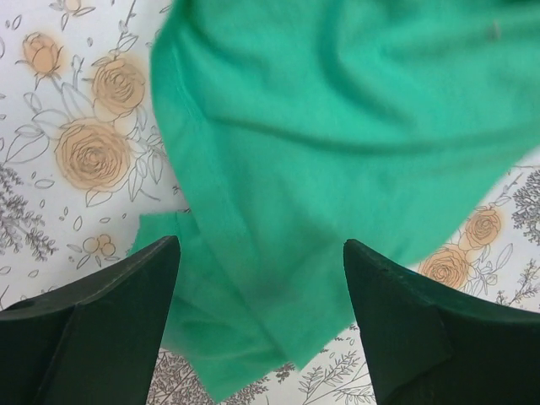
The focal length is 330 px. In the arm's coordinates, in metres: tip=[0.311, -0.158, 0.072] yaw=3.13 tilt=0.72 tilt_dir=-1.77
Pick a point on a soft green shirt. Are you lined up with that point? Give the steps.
Soft green shirt: at (323, 122)
Where the gripper would land, going straight down: (250, 224)
Offset right in the image: about 0.041 m
Offset up in the image: about 0.056 m
Image right, in the arm's axes = (cos(yaw), sin(yaw)) = (cos(3.13), sin(3.13)) = (-1.000, 0.012)
Image up, in the arm's axes = (-sin(yaw), cos(yaw)) = (-0.012, -1.000)
Move = offset right * image right + offset up * image up = 0.041 * (-1.000, 0.012) + 0.056 * (-0.012, -1.000) = (-0.042, -0.056) m
New position = tip + move = (0.311, -0.158) + (-0.042, -0.056) = (0.269, -0.214) m
Length of the move = sqrt((-0.042)^2 + (-0.056)^2) = 0.070 m
Lined up (within 0.02 m)? 0.070 >= 0.02, so no
